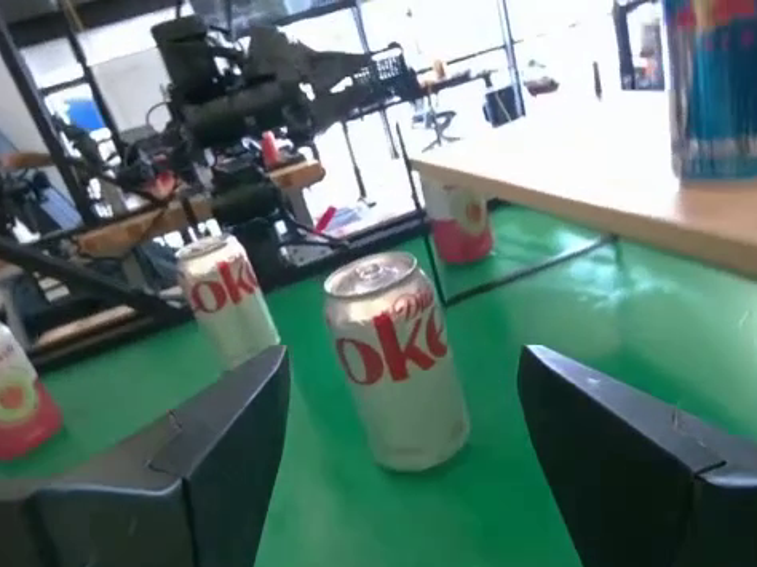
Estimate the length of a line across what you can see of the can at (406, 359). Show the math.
Actual size ~ 6.4 cm
Edge pixels: (346, 378), (449, 347)
Apparent size = sqrt((449 - 346)**2 + (378 - 347)**2) = 108 px
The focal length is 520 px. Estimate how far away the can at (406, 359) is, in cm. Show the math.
Distance from the camera = focal length * actual size / apparent size = 520 * 6.4 / 108 = 30.8 cm
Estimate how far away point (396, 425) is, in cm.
31.1
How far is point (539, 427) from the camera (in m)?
0.097
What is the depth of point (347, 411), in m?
0.426
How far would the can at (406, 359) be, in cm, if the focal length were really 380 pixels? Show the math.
Distance from the camera = focal length * actual size / apparent size = 380 * 6.4 / 108 = 22.5 cm
